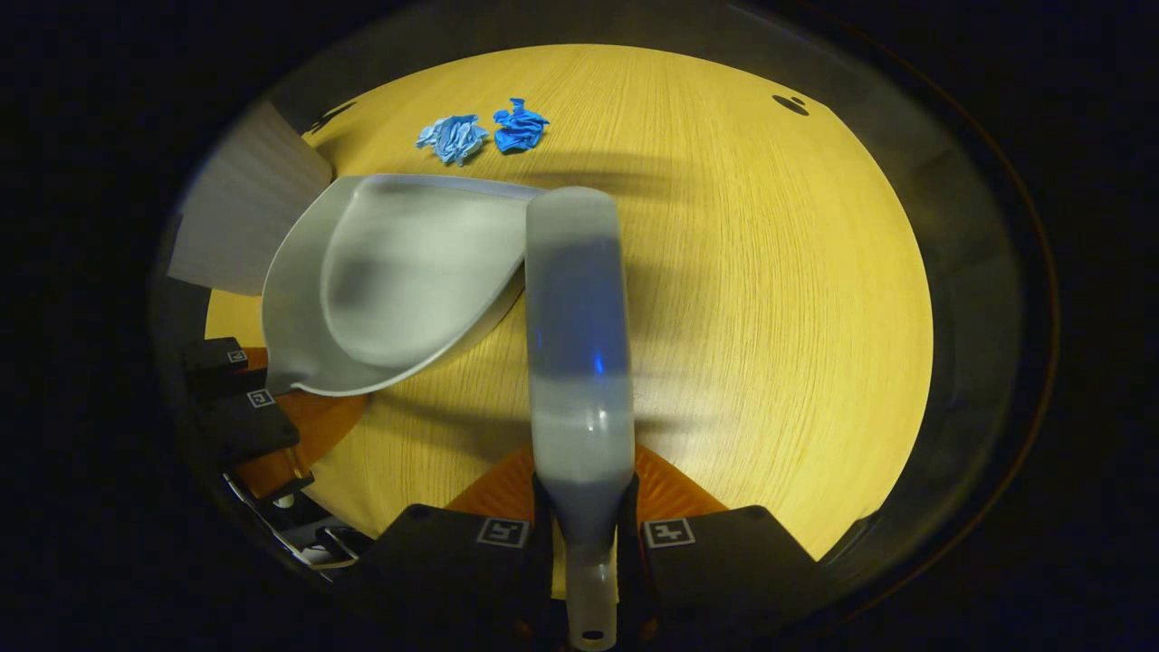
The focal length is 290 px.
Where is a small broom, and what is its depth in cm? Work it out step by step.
Location: (579, 344)
Edge pixels: (531, 422), (632, 417)
Span in the image = √((632 - 531)² + (422 - 417)²) = 101 px
Physical span ≈ 3.7 cm
Depth = focal length × physical span / span in the image = 290 × 3.7 / 101 = 10.6 cm
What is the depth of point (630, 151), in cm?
16.9
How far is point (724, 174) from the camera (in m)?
0.16
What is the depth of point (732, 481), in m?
0.14
